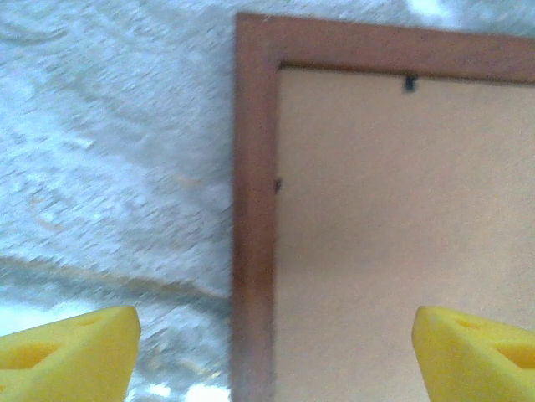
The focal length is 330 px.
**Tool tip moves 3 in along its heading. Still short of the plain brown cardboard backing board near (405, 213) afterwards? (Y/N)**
N

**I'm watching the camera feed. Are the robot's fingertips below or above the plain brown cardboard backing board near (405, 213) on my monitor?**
In the photo, the robot's fingertips are below the plain brown cardboard backing board near (405, 213).

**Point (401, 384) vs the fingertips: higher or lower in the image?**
Point (401, 384) is lower in the image.

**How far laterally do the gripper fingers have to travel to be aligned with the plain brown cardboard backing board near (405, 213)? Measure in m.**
Maybe 0.054 m right.

